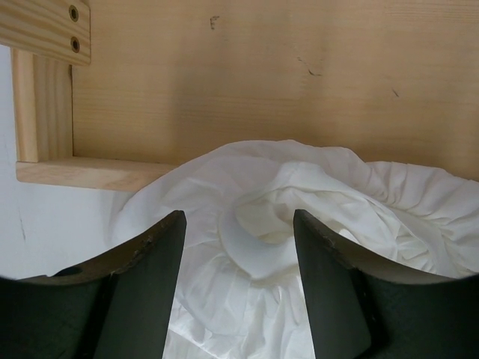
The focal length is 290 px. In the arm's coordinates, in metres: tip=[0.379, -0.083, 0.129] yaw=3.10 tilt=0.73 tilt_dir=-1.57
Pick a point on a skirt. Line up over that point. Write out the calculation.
Skirt: at (284, 202)
Spot straight below the gripper: (239, 201)
Gap right in the picture ≈ 0.028 m
Gap up in the picture ≈ -0.003 m
Picture right, in the arm's axes = (cos(yaw), sin(yaw)) = (cos(3.10), sin(3.10)) = (-0.999, 0.042)
Picture up, in the arm's axes = (-sin(yaw), cos(yaw)) = (-0.042, -0.999)
Move = gap right × picture right + gap up × picture up = 0.028 × (-0.999, 0.042) + (-0.003) × (-0.042, -0.999) = (-0.028, 0.004) m
New position = tip + move = (0.379, -0.083) + (-0.028, 0.004) = (0.351, -0.079) m
Length of the move = √((-0.028)² + 0.004²) = 0.028 m
Lined up already (within 0.02 m)? 0.028 ≥ 0.02, so no
